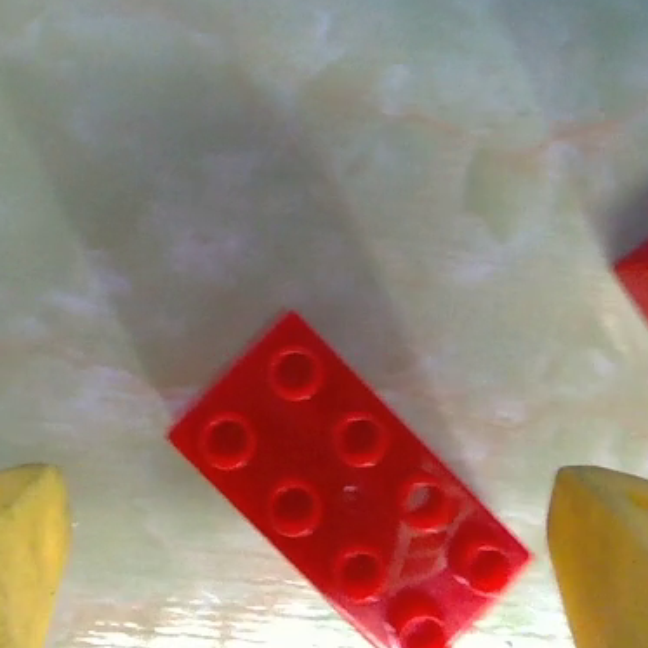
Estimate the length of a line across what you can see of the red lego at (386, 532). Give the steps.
True size ≈ 6.5 cm
Endpoints: (227, 370), (473, 620)
Size in pixels = √((473 − 227)² + (620 − 370)²) = 351 px
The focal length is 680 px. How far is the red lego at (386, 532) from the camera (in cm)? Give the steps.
Depth = focal length × true size ÷ size in pixels = 680 × 6.5 ÷ 351 = 12.6 cm
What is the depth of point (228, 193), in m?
0.141
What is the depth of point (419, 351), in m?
0.143
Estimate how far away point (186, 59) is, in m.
0.142
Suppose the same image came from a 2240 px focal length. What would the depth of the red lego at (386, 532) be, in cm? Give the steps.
Depth = focal length × true size ÷ size in pixels = 2240 × 6.5 ÷ 351 = 41.5 cm
